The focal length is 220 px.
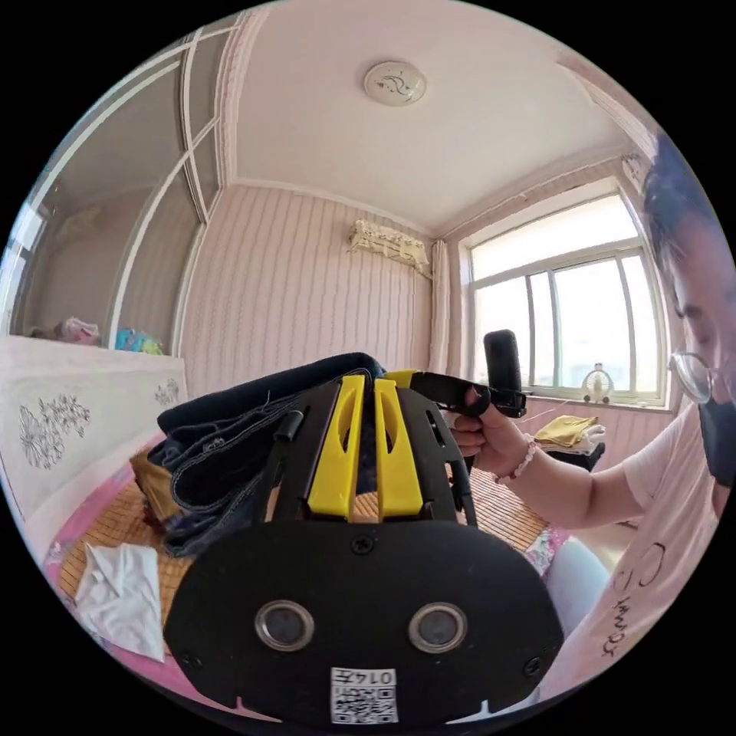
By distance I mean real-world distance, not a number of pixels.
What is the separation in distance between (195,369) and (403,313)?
87.39 inches

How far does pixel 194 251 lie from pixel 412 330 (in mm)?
2457

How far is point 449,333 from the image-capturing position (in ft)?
8.197

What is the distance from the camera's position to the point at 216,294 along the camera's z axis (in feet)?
5.104

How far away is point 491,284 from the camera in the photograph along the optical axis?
2228 mm

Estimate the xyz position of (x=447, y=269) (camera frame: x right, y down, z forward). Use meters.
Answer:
(1.006, -1.371, 2.508)

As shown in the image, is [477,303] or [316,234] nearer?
[316,234]

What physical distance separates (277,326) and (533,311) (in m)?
2.496

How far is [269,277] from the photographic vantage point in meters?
1.761

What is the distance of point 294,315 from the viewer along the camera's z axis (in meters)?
1.894

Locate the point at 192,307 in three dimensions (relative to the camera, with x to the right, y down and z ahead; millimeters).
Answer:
(-1572, -593, 1462)

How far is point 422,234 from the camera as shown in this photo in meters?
2.604

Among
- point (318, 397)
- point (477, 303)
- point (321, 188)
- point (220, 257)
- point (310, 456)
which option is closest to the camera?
point (310, 456)

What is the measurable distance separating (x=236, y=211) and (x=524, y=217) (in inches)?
117.13

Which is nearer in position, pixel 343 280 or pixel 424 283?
pixel 343 280

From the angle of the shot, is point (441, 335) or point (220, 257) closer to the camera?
point (220, 257)

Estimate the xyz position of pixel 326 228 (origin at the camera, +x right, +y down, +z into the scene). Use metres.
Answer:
(-0.471, -1.571, 1.983)

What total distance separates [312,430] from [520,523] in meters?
0.868

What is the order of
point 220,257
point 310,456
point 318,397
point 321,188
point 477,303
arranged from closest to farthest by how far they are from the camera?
point 310,456 < point 318,397 < point 220,257 < point 321,188 < point 477,303

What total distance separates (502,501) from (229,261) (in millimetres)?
2569

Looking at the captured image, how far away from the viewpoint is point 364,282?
2197mm

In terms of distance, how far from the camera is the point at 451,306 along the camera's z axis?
2.497 metres

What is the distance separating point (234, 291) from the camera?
1626 mm
